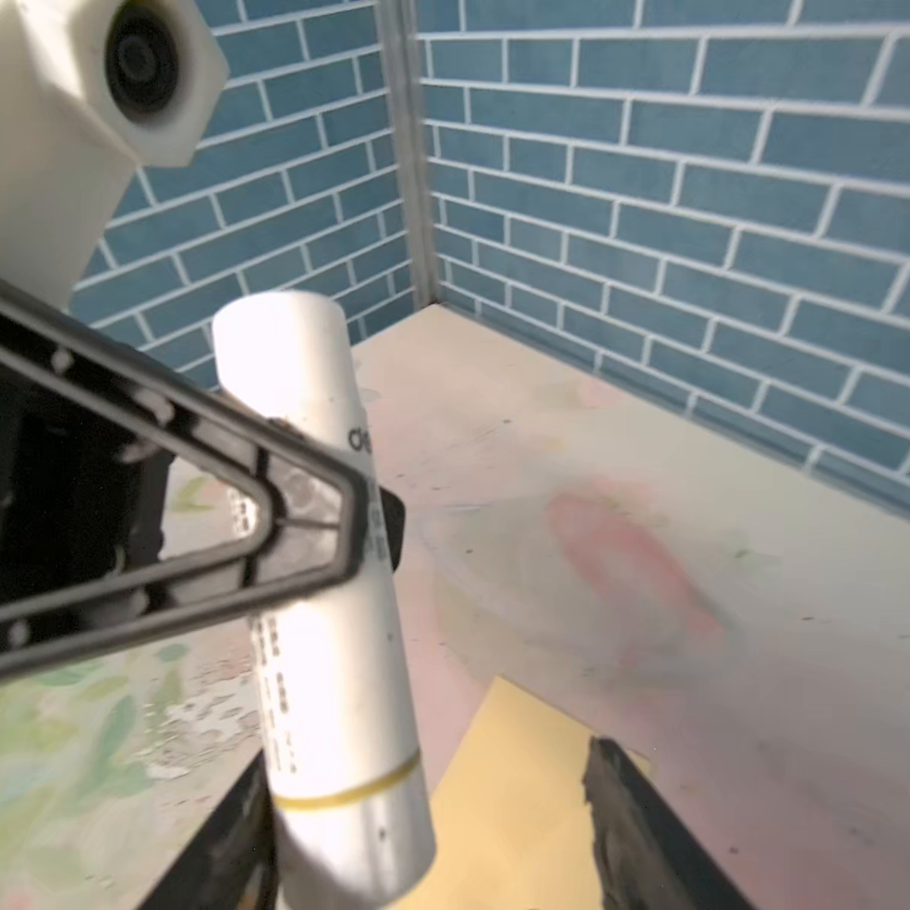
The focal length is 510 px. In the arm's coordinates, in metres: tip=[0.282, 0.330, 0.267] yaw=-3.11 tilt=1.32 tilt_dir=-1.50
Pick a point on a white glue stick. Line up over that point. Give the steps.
White glue stick: pixel (340, 734)
Where the gripper would land: (426, 770)
Offset right in the image ≈ -0.009 m
Offset up in the image ≈ -0.005 m (measured parallel to the ground, though from here the point appears above the landing spot)
Image right, in the arm's axes = (cos(yaw), sin(yaw)) = (cos(-3.11), sin(-3.11)) = (-1.000, -0.032)
Image up, in the arm's axes = (-sin(yaw), cos(yaw)) = (0.032, -1.000)
Move = offset right × image right + offset up × image up = -0.009 × (-1.000, -0.032) + (-0.005) × (0.032, -1.000) = (0.009, 0.005) m
Goal = tip + move = (0.282, 0.330) + (0.009, 0.005) = (0.291, 0.335) m
Distance to move = √(0.009² + 0.005²) = 0.010 m
Lined up to begin with (within 0.02 m)? 0.010 < 0.02, so yes
